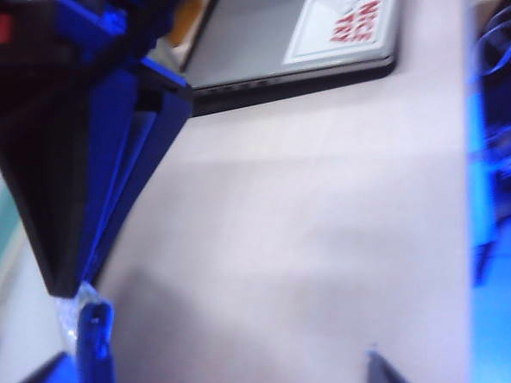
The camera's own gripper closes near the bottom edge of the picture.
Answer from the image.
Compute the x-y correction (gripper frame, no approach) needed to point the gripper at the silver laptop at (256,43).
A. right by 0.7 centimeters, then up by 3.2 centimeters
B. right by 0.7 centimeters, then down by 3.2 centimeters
A
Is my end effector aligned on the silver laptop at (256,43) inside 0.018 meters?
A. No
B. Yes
A
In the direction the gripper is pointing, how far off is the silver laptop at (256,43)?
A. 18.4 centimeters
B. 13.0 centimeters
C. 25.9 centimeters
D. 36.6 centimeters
D
